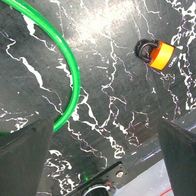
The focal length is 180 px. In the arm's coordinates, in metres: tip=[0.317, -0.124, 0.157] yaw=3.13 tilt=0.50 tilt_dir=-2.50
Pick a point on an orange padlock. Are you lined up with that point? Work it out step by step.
Orange padlock: pixel (160, 56)
Where the gripper would land: (69, 66)
Gap right in the picture: about 0.146 m
Gap up in the picture: about -0.001 m
Picture right, in the arm's axes = (cos(yaw), sin(yaw)) = (cos(3.13), sin(3.13)) = (-1.000, 0.012)
Picture up, in the arm's axes = (-sin(yaw), cos(yaw)) = (-0.012, -1.000)
Move = gap right * picture right + gap up * picture up = 0.146 * (-1.000, 0.012) + (-0.001) * (-0.012, -1.000) = (-0.146, 0.003) m
Goal = tip + move = (0.317, -0.124) + (-0.146, 0.003) = (0.171, -0.121) m
Length of the move = sqrt((-0.146)^2 + 0.003^2) = 0.146 m
Lined up (within 0.02 m)? 0.146 >= 0.02, so no
